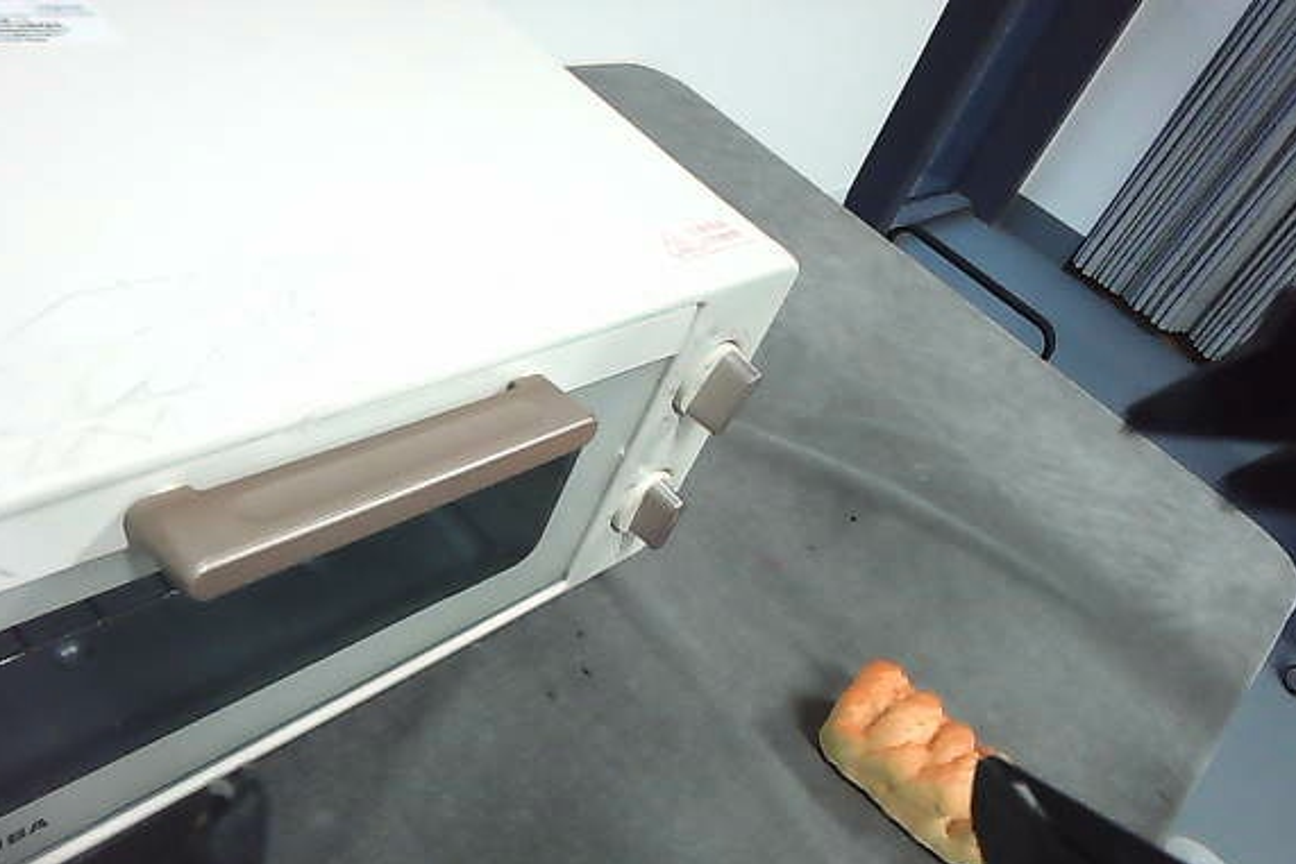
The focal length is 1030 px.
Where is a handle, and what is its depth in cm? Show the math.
Pixel: (362, 481)
Endpoints: (349, 443), (377, 532)
Span in the image = sqrt((377 - 349)^2 + (532 - 443)^2) = 93 px
Real span: about 2.6 cm
Distance from the camera = focal length * real span / span in the image = 1030 * 2.6 / 93 = 28.8 cm
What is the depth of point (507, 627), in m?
0.501
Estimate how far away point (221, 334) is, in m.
0.264
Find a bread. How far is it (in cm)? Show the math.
Pixel: (913, 756)
Endpoints: (884, 810), (961, 724)
Span in the image = sqrt((961 - 884)^2 + (810 - 724)^2) = 115 px
Real span: about 5.6 cm
Distance from the camera = focal length * real span / span in the image = 1030 * 5.6 / 115 = 50.2 cm
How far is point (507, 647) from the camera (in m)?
0.493
